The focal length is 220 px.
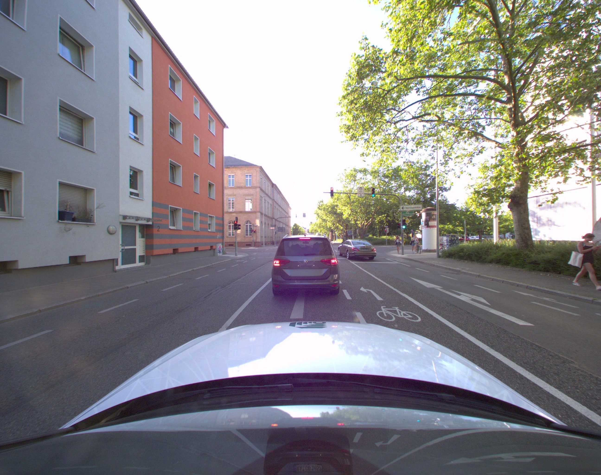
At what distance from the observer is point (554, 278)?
7729mm

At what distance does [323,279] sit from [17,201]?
921 cm

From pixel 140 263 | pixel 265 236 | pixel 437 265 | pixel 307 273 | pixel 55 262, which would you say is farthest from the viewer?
pixel 265 236

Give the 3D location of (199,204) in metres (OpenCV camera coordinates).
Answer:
(-7.86, -2.32, 16.88)

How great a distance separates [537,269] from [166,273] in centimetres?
1555

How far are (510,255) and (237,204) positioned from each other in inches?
1398

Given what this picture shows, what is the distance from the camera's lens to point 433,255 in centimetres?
1787

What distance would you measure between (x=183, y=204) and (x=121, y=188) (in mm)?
4661

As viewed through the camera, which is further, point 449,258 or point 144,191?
point 449,258

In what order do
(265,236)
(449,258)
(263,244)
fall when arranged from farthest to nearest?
(265,236) > (263,244) > (449,258)

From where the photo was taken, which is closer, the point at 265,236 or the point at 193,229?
the point at 193,229

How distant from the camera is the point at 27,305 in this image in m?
5.20

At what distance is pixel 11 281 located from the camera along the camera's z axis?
644 cm

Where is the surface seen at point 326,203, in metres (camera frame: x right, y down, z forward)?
(6.76, -10.01, 69.01)

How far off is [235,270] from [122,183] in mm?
6300

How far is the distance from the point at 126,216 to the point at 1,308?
19.2 ft

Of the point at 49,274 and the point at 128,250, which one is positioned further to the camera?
the point at 128,250

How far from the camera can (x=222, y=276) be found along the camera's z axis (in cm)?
946

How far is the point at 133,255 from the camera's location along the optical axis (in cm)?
1112

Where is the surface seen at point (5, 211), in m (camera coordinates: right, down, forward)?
(-8.67, -0.71, 6.52)

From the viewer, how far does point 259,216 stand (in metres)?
38.2

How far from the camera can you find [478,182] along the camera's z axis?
52.3ft

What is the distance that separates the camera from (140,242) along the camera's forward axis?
38.2ft
